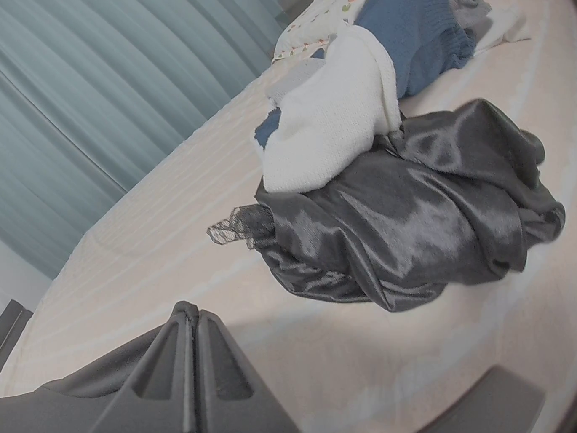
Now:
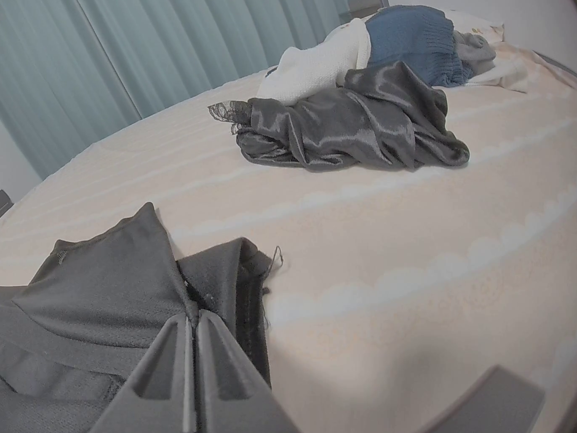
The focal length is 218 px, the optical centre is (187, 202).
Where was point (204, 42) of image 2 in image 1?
[160, 96]
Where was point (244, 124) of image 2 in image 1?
[265, 238]
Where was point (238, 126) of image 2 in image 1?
[256, 241]
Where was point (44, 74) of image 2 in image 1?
[17, 176]
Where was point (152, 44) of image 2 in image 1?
[110, 116]
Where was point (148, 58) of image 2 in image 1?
[111, 130]
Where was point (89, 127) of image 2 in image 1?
[78, 215]
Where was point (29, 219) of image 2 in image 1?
[45, 357]
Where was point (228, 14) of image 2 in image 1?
[172, 61]
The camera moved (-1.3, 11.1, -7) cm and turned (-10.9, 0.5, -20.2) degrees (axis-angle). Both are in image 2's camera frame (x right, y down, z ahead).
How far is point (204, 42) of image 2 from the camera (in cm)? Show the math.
In image 1: (160, 96)
Lens distortion: too large to triangulate
Estimated depth ≈ 123.3 cm
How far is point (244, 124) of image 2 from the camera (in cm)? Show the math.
In image 1: (265, 238)
Lens distortion: small
With the camera's turn undone = (265, 238) rotated by (10.9, -0.5, 20.2) degrees = (251, 221)
Shift in y = 221 - 124 = 97 px
Pixels from centre = 221 - 202 = 19 px
Depth = (focal length * move down - pixels from centre * move ahead) / shift = (218 * 11.1 - 19 * (-7)) / 97 = (2419.8 - (-133)) / 97 = 2552.8 / 97 = 26.3 cm
